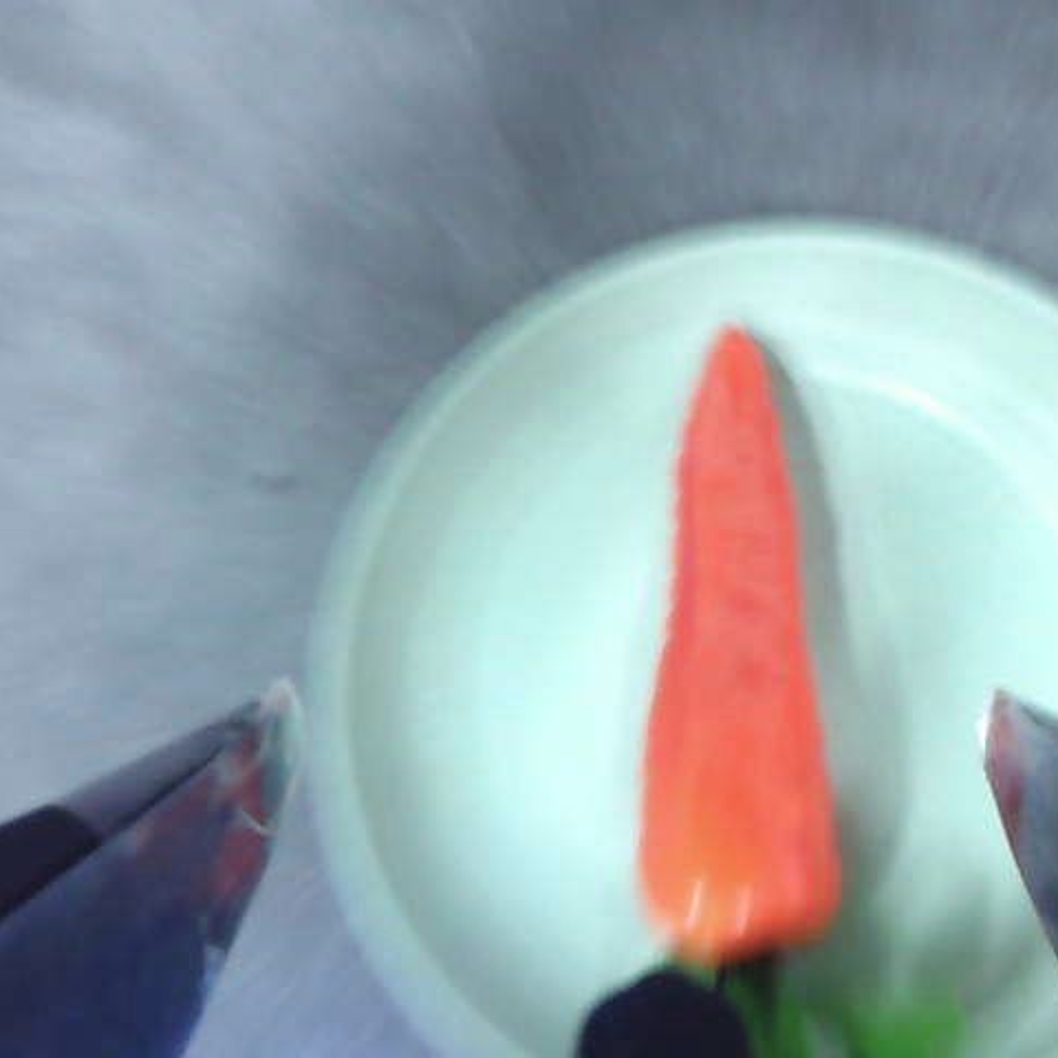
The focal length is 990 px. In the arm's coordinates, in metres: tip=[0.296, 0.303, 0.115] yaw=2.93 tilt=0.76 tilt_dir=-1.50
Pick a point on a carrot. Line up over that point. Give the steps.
Carrot: pixel (741, 662)
Where the gripper would land: (724, 767)
Gap right in the image ≈ 0.004 m
Gap up in the image ≈ 0.020 m
Image right, in the arm's axes = (cos(yaw), sin(yaw)) = (cos(2.93), sin(2.93)) = (-0.978, 0.210)
Image up, in the arm's axes = (-sin(yaw), cos(yaw)) = (-0.210, -0.978)
Move = gap right × image right + gap up × image up = 0.004 × (-0.978, 0.210) + 0.020 × (-0.210, -0.978) = (-0.008, -0.019) m
Target = tip + move = (0.296, 0.303) + (-0.008, -0.019) = (0.288, 0.284) m
Distance to move = √((-0.008)² + (-0.019)²) = 0.021 m
Already lined up (within 0.02 m)? 0.021 ≥ 0.02, so no
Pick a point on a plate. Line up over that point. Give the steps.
Plate: pixel (497, 640)
Where the gripper would land: (724, 767)
Gap right in the image ≈ -0.063 m
Gap up in the image ≈ 0.036 m
Image right, in the arm's axes = (cos(yaw), sin(yaw)) = (cos(2.93), sin(2.93)) = (-0.978, 0.210)
Image up, in the arm's axes = (-sin(yaw), cos(yaw)) = (-0.210, -0.978)
Move = gap right × image right + gap up × image up = -0.063 × (-0.978, 0.210) + 0.036 × (-0.210, -0.978) = (0.054, -0.048) m
Target = tip + move = (0.296, 0.303) + (0.054, -0.048) = (0.350, 0.255) m
Distance to move = √(0.054² + (-0.048)²) = 0.072 m
Already lined up (within 0.02 m)? 0.072 ≥ 0.02, so no
